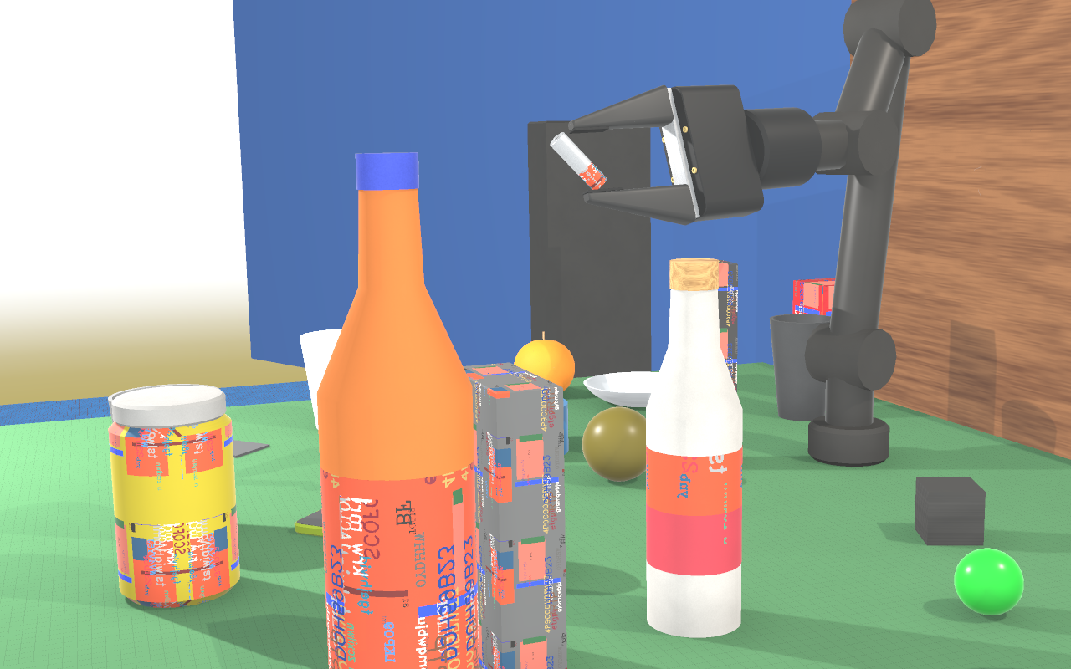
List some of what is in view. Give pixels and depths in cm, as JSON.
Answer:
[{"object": "bottle", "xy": [694, 468], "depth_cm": 77.0}, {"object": "battery", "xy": [578, 160], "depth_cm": 96.9}]

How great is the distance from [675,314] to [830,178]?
10.634 feet

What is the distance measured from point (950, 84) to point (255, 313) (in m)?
4.856

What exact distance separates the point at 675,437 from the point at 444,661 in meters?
0.223

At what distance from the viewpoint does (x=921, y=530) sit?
3.187ft

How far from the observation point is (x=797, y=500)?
3.536 ft

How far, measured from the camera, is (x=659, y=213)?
1002 millimetres

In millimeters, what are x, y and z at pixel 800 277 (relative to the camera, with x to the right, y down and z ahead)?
(831, -180, 3995)

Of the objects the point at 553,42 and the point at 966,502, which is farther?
the point at 553,42

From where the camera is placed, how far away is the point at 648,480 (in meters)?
0.796

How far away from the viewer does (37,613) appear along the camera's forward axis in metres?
0.848

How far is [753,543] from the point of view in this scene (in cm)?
96.5

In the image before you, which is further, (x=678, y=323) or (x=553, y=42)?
(x=553, y=42)

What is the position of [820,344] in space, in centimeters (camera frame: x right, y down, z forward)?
(26.7, 0.9, 119.6)

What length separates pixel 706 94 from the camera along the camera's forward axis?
103.5 centimetres

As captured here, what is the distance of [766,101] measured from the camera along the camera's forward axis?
4001mm

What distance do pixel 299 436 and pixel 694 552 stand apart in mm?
662

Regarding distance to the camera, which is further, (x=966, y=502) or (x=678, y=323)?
(x=966, y=502)
